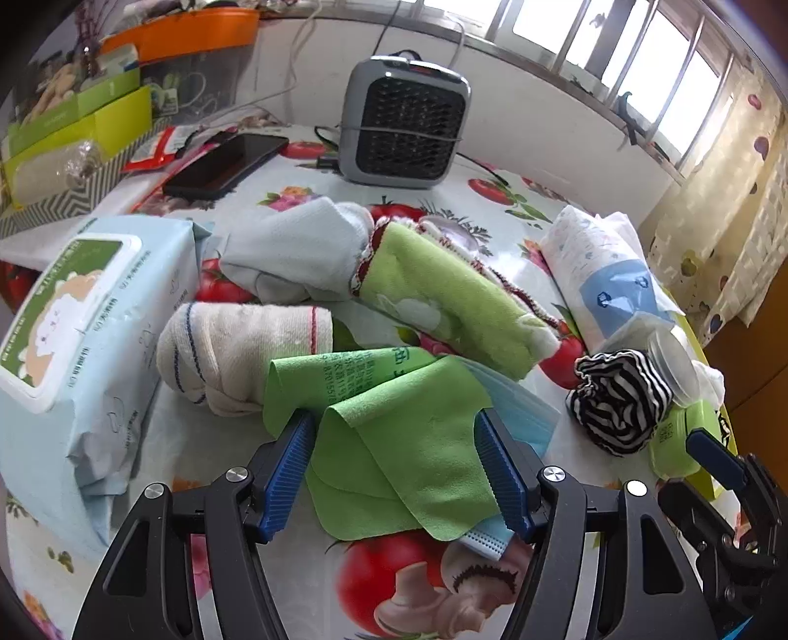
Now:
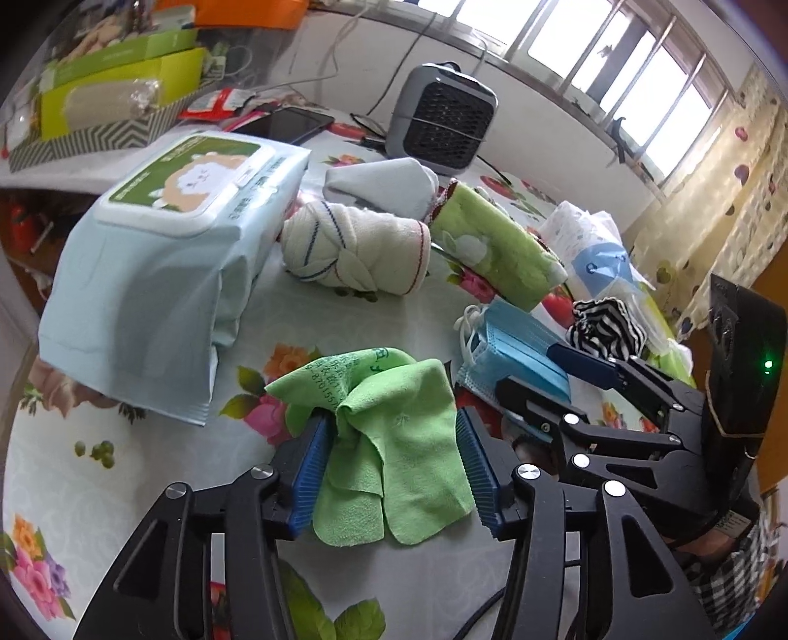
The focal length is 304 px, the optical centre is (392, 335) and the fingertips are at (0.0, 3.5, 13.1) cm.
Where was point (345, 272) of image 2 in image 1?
[216, 409]
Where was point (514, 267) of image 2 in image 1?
[478, 340]
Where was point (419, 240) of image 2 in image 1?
[307, 348]
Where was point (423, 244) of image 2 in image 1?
[314, 352]
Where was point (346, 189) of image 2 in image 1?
[242, 263]
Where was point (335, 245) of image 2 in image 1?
[197, 378]
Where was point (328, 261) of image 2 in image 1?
[200, 392]
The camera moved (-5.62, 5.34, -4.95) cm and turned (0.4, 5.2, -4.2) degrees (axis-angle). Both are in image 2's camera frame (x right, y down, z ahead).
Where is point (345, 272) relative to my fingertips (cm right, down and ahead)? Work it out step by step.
Match in image 1: (216, 409)
Lens distortion: too large to triangulate
Depth ≈ 14.6 cm
Right of the camera = (x - centre x) * depth / focal length = (345 - 392) * 14.6 / 304 = -2.3 cm
Down from the camera = (y - centre y) * depth / focal length = (272 - 335) * 14.6 / 304 = -3.0 cm
Offset = (right, down, depth) - fingertips = (-2.3, -3.0, 14.6) - (0.0, 3.5, 13.1) = (-2.3, -6.5, 1.5) cm
Would closing now pinch that exact spot? no
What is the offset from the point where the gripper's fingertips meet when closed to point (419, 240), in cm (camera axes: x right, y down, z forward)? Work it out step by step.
Match in image 1: (307, 348)
Lens distortion: small
Without the rotation = (307, 348) rotated by (-0.4, -5.2, 4.2) degrees = (276, 343)
Disparity in x = 276 - 419 = -143 px
Pixels from centre = 276 - 392 = -116 px
Depth = (focal length * move right - pixels from centre * move ahead) / disparity = (304 * (-5.62) - (-116) * (-4.95)) / (-143) = (-1708.48 - 574.2) / (-143) = -2282.68 / (-143) = 16.0 cm
Right of the camera ≈ 1.5 cm
Down from the camera ≈ -5.1 cm
Offset = (right, down, depth) - fingertips = (1.5, -5.1, 16.0) - (0.0, 3.5, 13.1) = (1.5, -8.6, 2.9) cm
Would closing now pinch that exact spot? no
